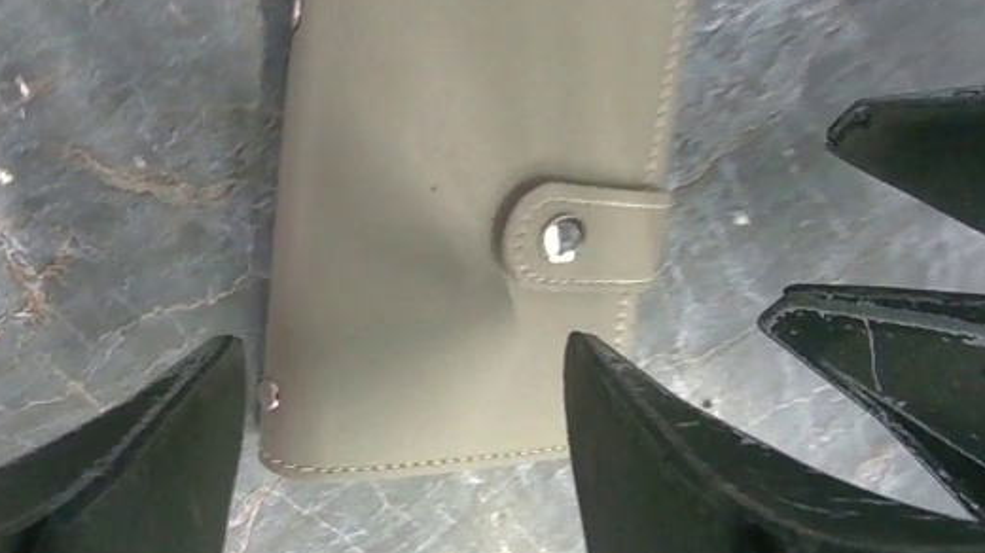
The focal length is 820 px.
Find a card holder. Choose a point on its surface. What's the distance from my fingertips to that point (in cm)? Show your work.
Where the fingertips would meet: pixel (402, 352), depth ≈ 14.9 cm
Card holder: pixel (485, 50), depth ≈ 14.7 cm
Ahead = object depth − fingertip depth = 14.7 − 14.9 = -0.2 cm
Right of the fingertips ≈ 1.5 cm
Down from the fingertips ≈ -5.4 cm
Straight-line distance = √(ahead² + right² + down²) = √((-0.2)² + 1.5² + (-5.4)²) = 5.6 cm
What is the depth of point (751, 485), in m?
0.080
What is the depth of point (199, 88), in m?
0.150
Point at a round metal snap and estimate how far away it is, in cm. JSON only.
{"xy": [563, 230], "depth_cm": 15.9}
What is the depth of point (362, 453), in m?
0.165
